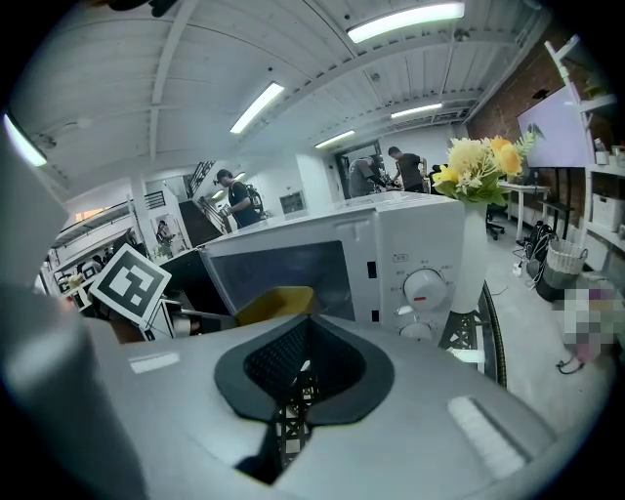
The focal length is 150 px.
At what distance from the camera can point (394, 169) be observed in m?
4.13

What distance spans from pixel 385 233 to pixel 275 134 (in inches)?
168.42

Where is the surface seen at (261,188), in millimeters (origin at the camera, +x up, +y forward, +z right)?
(1862, 4555, -1668)

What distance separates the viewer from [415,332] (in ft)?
0.44

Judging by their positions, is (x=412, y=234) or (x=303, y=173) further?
(x=303, y=173)

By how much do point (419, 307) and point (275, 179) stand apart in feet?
15.53

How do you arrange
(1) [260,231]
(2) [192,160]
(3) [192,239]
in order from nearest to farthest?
(1) [260,231] < (2) [192,160] < (3) [192,239]

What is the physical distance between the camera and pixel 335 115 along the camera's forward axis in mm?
2902

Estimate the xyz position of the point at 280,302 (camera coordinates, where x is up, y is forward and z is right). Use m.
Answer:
(-0.116, 0.284, -0.063)

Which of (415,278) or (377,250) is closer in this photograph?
(415,278)

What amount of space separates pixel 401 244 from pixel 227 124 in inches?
138.87

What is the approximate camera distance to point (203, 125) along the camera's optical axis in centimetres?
184.7

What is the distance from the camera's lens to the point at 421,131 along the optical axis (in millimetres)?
3281

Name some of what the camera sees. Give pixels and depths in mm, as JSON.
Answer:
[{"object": "container", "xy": [274, 302], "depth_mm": 281}, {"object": "control panel", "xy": [421, 283], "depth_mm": 114}]

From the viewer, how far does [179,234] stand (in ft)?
12.94

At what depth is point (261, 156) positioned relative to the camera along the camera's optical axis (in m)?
3.93

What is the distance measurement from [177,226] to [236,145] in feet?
10.85

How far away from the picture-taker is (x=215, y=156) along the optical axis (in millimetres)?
3025
